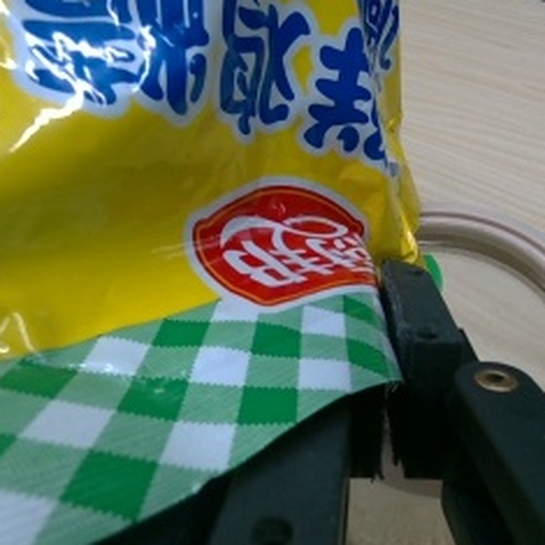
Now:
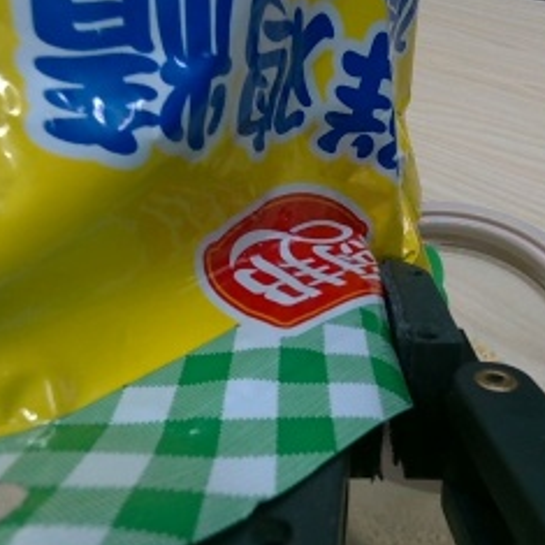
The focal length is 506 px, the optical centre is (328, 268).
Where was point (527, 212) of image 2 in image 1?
[526, 213]
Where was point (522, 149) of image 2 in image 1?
[521, 150]
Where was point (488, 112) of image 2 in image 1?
[486, 112]
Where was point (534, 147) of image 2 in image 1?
[533, 147]
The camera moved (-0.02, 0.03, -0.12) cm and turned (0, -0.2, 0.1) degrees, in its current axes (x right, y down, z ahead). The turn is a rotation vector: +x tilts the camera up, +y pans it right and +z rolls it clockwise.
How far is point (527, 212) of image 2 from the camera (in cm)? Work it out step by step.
Same point in image 1: (526, 213)
Lens distortion: small
With the camera's turn undone = (526, 213) rotated by (0, 0.2, -0.1) degrees = (528, 213)
Disparity in x = 528 - 527 = 1 px, too small to triangulate
Depth ~ 28.4 cm
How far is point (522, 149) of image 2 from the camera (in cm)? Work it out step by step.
Same point in image 1: (521, 150)
Lens distortion: small
With the camera's turn undone = (521, 150) rotated by (0, 0.2, -0.1) degrees = (523, 150)
Disparity in x = 523 - 522 = 1 px, too small to triangulate
Depth ~ 32.6 cm
